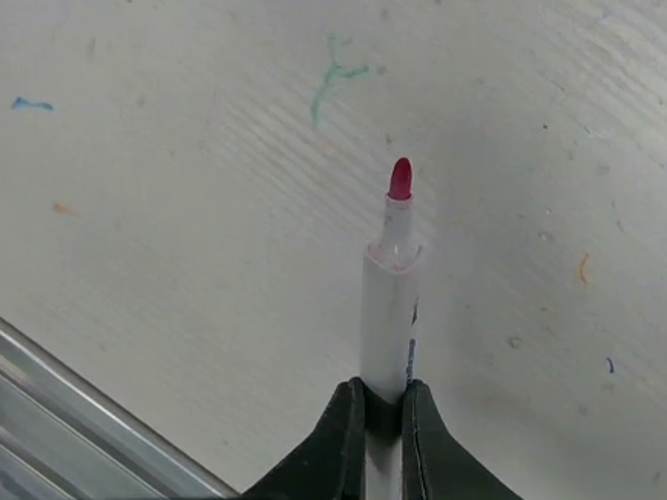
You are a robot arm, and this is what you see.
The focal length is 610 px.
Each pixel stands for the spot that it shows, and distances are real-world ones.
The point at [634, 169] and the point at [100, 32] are 17.5 centimeters apart.
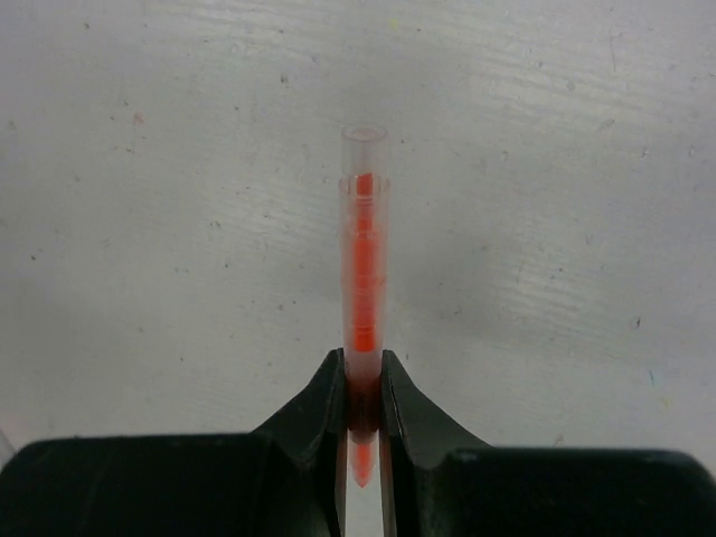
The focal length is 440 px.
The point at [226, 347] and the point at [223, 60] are 12.1 centimeters apart.
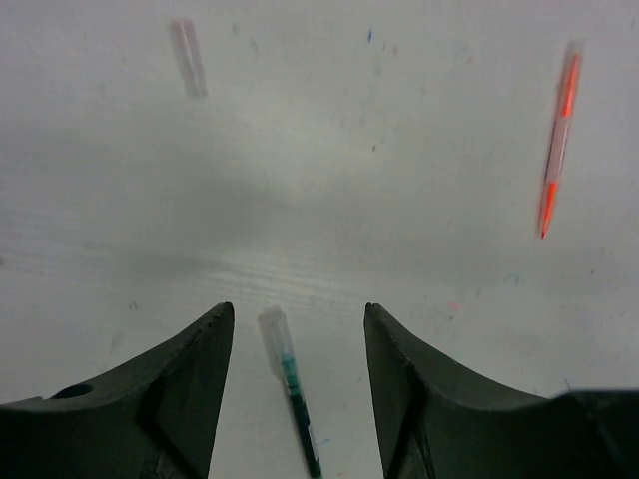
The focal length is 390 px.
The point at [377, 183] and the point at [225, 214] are 9.7 centimeters apart.
